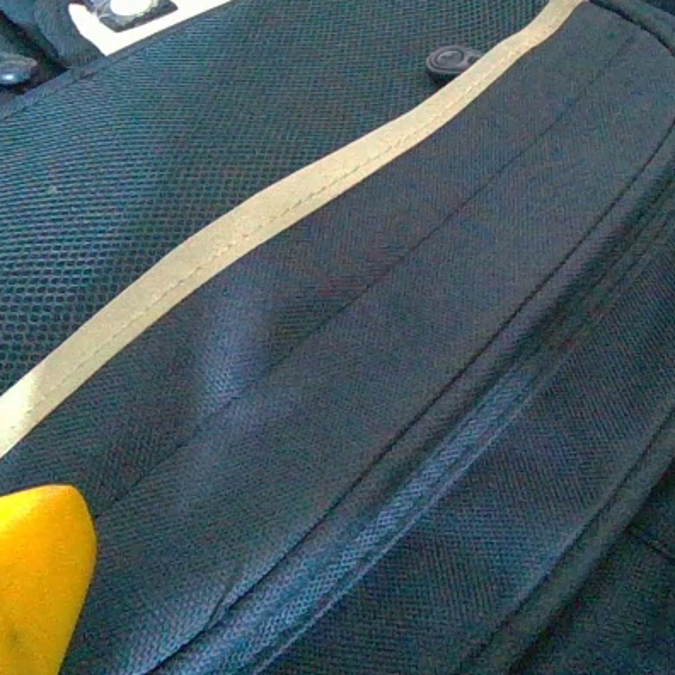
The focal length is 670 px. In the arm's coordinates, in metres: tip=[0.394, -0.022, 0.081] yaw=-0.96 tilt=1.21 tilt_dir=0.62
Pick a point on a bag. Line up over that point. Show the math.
Bag: pixel (421, 271)
Spot straight below the gripper: (430, 580)
Offset right in the image ~ 0.000 m
Offset up in the image ~ 0.055 m
Image right, in the arm's axes = (cos(yaw), sin(yaw)) = (cos(-0.96), sin(-0.96)) = (0.574, -0.819)
Image up, in the arm's axes = (-sin(yaw), cos(yaw)) = (0.819, 0.574)
Move = offset right * image right + offset up * image up = 0.000 * (0.574, -0.819) + 0.055 * (0.819, 0.574) = (0.045, 0.032) m
Goal = tip + move = (0.394, -0.022) + (0.045, 0.032) = (0.439, 0.010) m
Length of the move = sqrt(0.045**2 + 0.032**2) = 0.055 m
Lined up before the move (within 0.02 m)? 0.055 >= 0.02, so no
